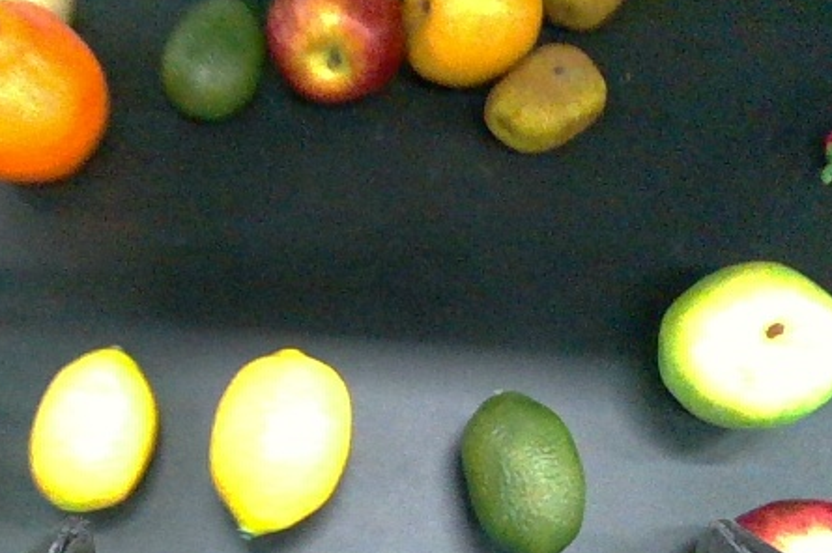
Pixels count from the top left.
If a loop walks image rows from top to bottom, which of the red apple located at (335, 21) or the lemon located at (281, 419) does it hit last?
Answer: The lemon.
Suppose the image is cut in two down the middle and only the right piece is saved. Is the lemon in the saved piece?
Answer: No.
